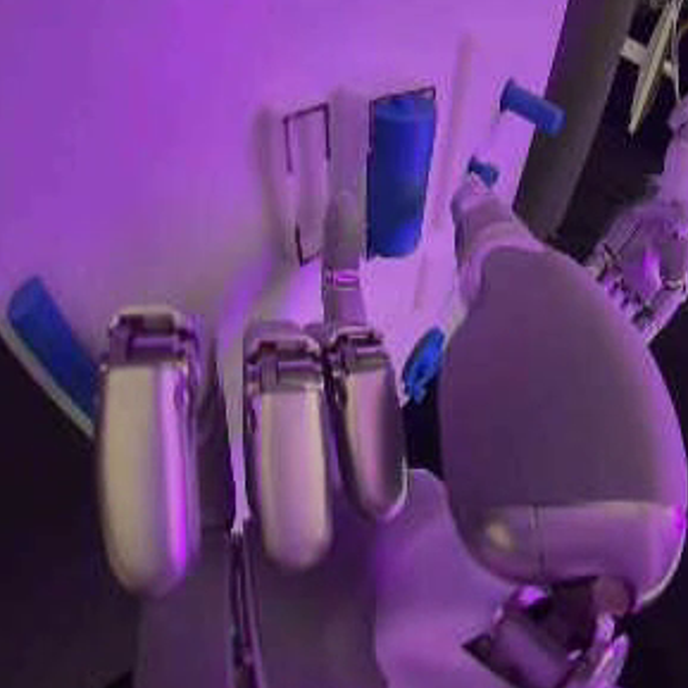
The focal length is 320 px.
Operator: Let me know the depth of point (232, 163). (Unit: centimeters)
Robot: I'd estimate 10.9 cm.
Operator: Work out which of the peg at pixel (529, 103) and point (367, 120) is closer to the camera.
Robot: Should be point (367, 120).
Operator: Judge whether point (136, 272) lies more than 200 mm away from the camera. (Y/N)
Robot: N
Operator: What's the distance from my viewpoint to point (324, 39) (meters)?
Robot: Approximately 0.101 m.
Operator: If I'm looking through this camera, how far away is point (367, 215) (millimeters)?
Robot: It's 147 mm away.
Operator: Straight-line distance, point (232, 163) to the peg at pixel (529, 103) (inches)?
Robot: It's about 7.3 in.
